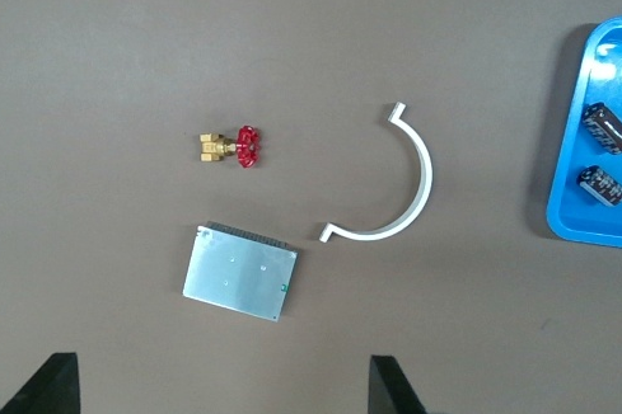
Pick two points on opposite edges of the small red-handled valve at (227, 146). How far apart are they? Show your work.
Real size ~ 7.3 cm
Edge pixels: (201, 146), (258, 146)
Size in pixels = 258 - 201 = 57 px
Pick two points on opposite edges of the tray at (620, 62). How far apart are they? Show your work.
Real size ~ 26.0 cm
Edge pixels: (602, 23), (602, 244)
Size in pixels = 244 - 23 = 221 px
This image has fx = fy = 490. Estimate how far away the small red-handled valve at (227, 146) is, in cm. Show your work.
Distance = focal length * real size / size in pixels = 490 * 7.3 / 57 = 62.8 cm
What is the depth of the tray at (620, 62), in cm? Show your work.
Distance = focal length * real size / size in pixels = 490 * 26.0 / 221 = 57.6 cm
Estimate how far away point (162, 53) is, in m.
0.630
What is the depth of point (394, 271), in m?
0.653
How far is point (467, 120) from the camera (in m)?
0.612
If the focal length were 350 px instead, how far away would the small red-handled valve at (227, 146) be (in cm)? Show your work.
Distance = focal length * real size / size in pixels = 350 * 7.3 / 57 = 44.8 cm
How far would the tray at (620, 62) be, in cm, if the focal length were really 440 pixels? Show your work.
Distance = focal length * real size / size in pixels = 440 * 26.0 / 221 = 51.8 cm
